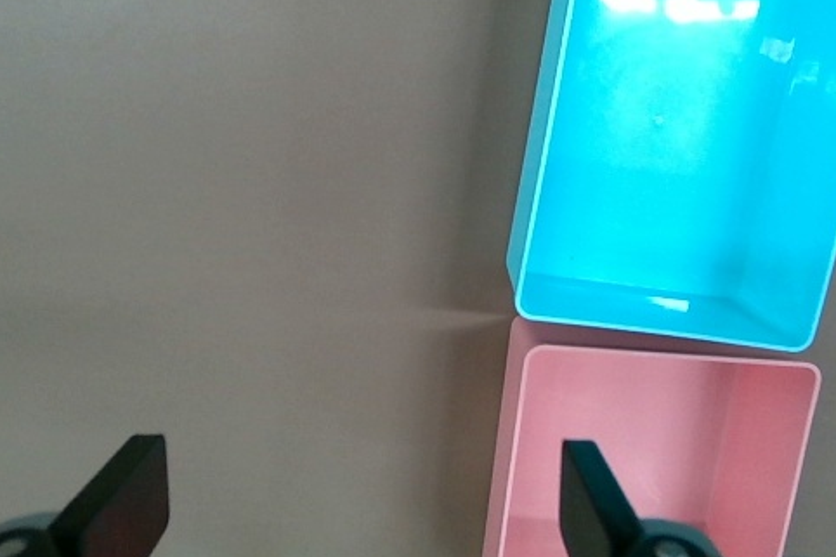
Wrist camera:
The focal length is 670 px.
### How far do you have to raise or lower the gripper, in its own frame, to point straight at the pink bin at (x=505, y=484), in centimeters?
down by 21.6

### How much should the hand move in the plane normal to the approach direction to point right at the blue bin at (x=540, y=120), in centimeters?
right by 11.0 / up by 8.6

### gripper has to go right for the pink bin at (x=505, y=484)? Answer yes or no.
yes

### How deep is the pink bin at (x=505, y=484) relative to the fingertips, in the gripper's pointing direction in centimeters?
37.3

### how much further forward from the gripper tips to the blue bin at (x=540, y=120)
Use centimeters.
35.7

